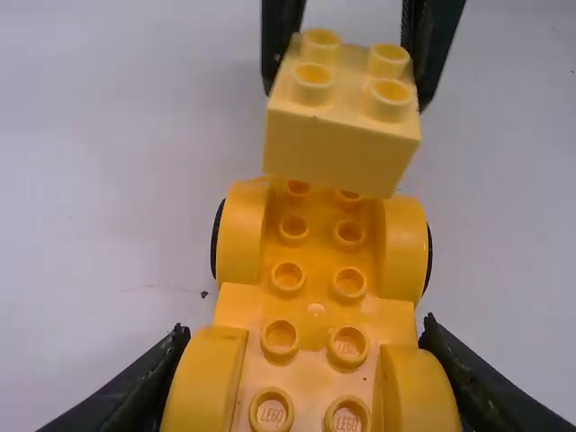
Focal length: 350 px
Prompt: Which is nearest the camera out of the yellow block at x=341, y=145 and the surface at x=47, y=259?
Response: The yellow block at x=341, y=145 is in front.

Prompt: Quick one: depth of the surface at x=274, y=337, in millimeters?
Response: Around 84 mm.

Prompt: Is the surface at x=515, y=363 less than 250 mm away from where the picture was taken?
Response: Yes.

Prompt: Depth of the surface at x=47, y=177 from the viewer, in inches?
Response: Close to 5.5 in.

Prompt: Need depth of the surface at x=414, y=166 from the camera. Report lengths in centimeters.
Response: It's 15.5 cm away.

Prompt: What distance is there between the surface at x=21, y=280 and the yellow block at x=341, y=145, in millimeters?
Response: Roughly 111 mm.

